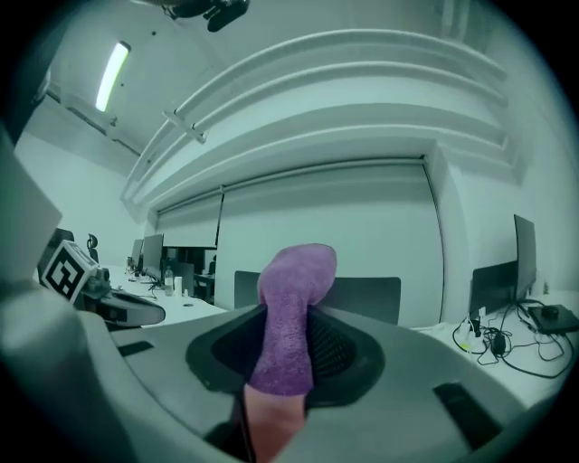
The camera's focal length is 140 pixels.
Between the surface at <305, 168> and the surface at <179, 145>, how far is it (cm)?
roughly 114.6 cm
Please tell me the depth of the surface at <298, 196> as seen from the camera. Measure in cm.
Roughly 97.9 cm from the viewpoint.
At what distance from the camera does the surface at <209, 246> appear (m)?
Depth: 1.210 m.
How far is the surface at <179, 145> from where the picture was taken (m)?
The camera is 0.892 m from the surface at <179, 145>.
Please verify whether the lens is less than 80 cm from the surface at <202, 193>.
no
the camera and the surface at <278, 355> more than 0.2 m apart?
no
